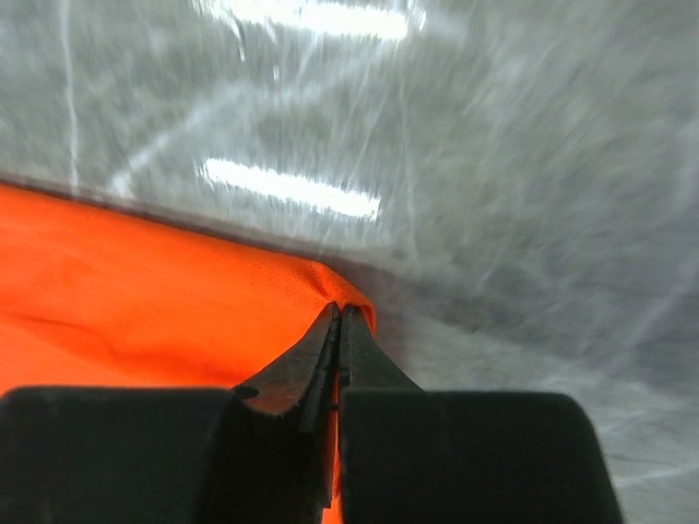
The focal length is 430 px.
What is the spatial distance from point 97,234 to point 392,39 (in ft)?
0.52

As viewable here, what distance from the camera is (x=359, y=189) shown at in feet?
0.47

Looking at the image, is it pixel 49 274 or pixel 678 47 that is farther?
pixel 49 274

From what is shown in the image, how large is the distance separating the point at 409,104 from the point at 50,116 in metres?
0.16

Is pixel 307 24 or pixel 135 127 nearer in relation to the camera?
pixel 307 24

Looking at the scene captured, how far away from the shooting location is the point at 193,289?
0.18 m

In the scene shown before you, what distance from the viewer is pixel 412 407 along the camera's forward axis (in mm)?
33

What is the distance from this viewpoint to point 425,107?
0.12 m

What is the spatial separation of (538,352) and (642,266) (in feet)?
0.14

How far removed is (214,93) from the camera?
0.483 feet

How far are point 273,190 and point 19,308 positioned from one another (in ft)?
0.61

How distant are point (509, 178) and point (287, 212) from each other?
7.7 centimetres

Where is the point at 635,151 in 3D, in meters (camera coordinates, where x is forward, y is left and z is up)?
(0.110, -0.071, 0.028)

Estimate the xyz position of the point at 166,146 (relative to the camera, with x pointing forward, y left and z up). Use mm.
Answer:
(165, 74, 44)

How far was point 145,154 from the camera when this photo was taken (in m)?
0.17

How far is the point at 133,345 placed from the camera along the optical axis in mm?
216

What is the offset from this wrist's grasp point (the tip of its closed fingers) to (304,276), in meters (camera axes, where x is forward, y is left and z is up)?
(0.012, 0.015, 0.012)

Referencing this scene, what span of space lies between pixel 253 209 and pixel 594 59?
0.12m

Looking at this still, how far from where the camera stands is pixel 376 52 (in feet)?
0.40

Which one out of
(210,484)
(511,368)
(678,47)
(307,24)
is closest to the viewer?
(210,484)

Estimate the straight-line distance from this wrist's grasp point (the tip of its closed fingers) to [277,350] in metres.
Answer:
0.05

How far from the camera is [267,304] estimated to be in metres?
0.17

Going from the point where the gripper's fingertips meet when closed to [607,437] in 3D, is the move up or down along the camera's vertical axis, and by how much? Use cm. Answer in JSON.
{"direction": "down", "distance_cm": 4.3}

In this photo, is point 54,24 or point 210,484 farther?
point 54,24

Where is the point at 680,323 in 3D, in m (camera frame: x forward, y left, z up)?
(0.123, -0.094, -0.019)

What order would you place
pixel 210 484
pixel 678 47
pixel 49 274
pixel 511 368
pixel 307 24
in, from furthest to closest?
pixel 49 274 → pixel 511 368 → pixel 307 24 → pixel 678 47 → pixel 210 484

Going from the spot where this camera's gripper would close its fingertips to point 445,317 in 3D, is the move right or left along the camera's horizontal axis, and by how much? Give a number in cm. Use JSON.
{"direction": "right", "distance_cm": 3.6}
